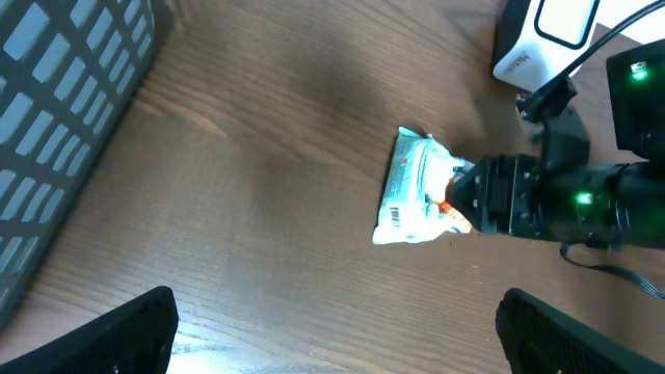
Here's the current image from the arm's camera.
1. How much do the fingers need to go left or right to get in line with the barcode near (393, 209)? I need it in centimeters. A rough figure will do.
Looks like 6 centimeters to the right.
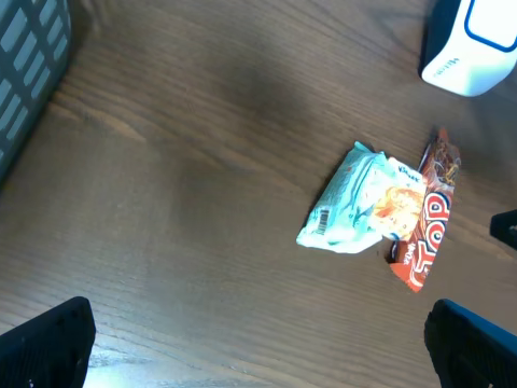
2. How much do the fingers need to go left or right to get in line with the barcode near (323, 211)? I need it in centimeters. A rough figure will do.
Looks like 6 centimeters to the right.
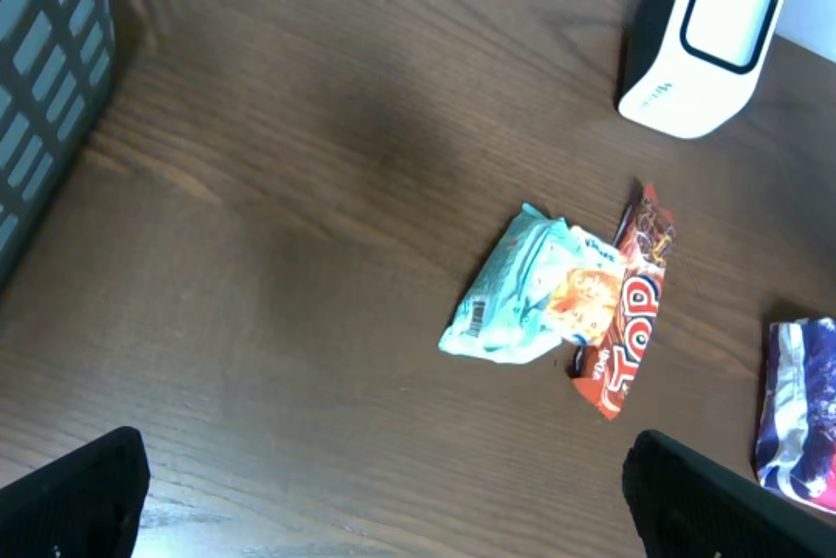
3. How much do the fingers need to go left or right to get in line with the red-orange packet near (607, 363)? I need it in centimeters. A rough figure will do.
Looks like 16 centimeters to the right.
